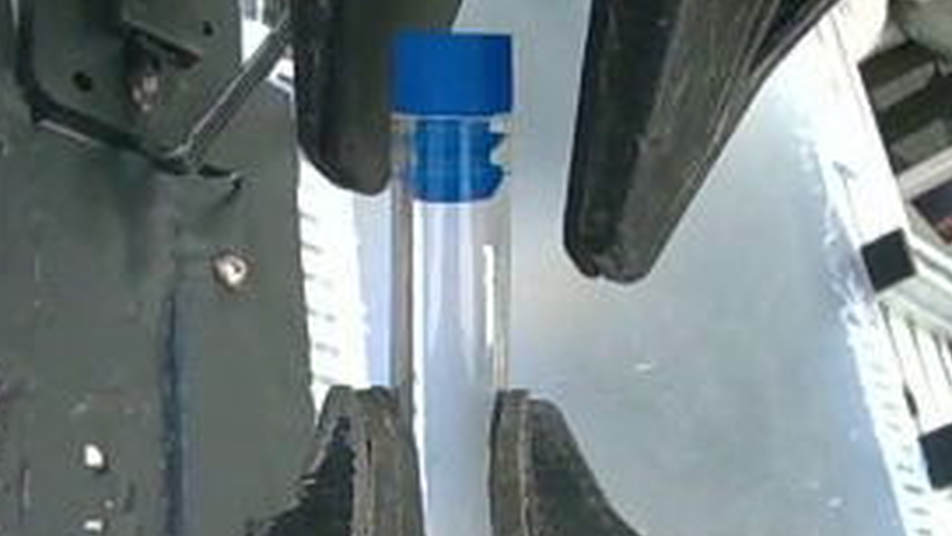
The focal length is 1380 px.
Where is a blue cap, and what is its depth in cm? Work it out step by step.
Position in the image: (449, 71)
Opposite edges: (393, 75), (512, 75)
Span in pixels = 512 - 393 = 119 px
Physical span ≈ 1.2 cm
Distance from the camera = focal length * physical span / span in pixels = 1380 * 1.2 / 119 = 13.9 cm
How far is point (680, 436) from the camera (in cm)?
52.8
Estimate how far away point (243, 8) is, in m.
0.449
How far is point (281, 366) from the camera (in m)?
0.386
